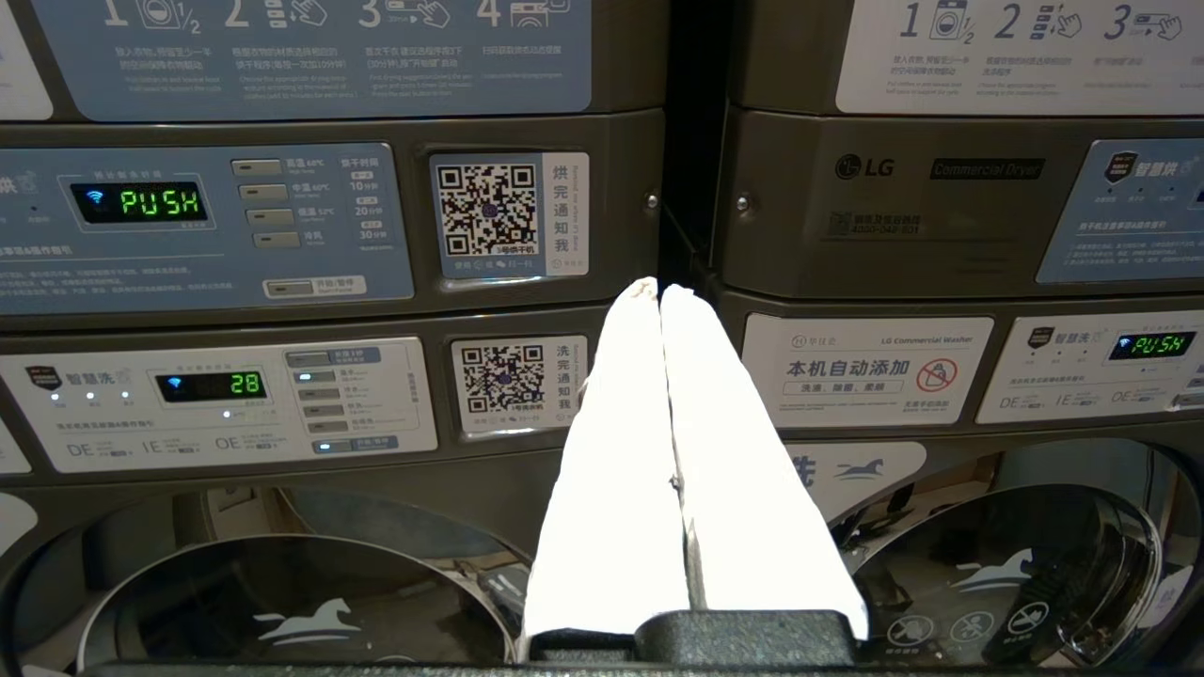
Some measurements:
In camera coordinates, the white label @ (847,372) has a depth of 0.493 m.
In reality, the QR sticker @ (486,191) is 0.063 m wide.
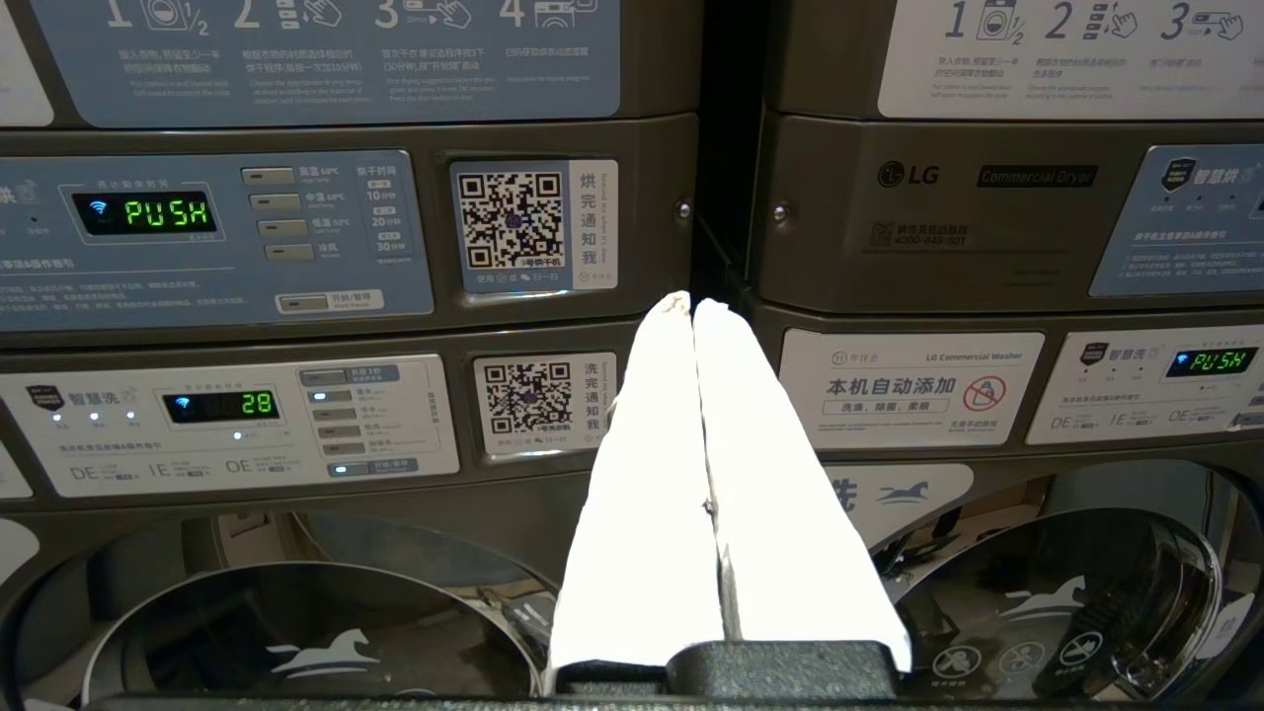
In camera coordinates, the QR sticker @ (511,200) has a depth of 0.398 m.
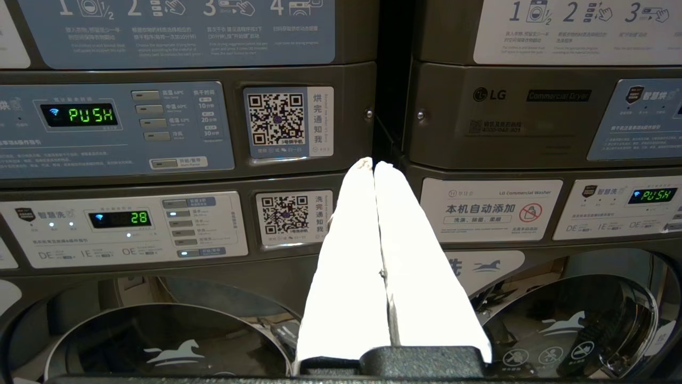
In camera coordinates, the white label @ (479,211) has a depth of 0.493 m.
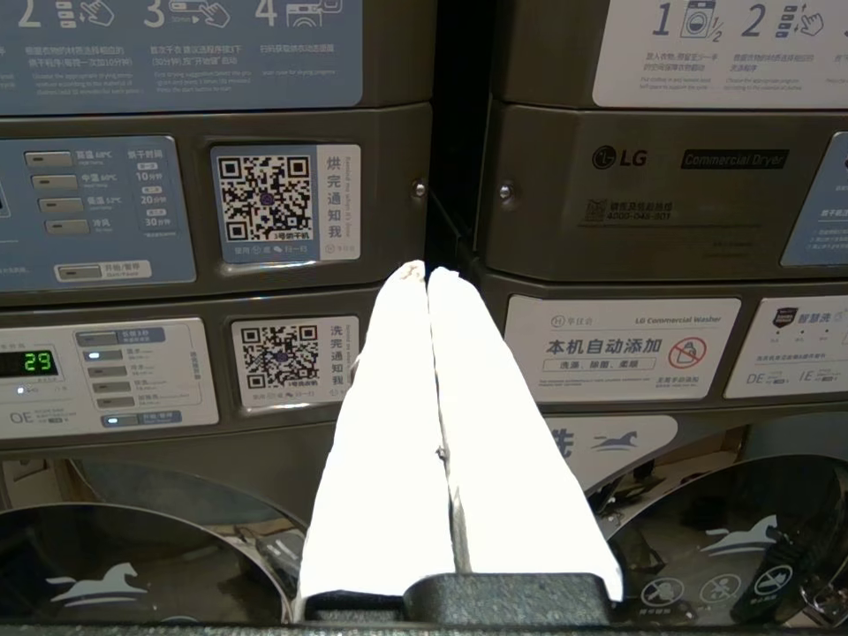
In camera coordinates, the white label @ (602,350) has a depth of 0.493 m.
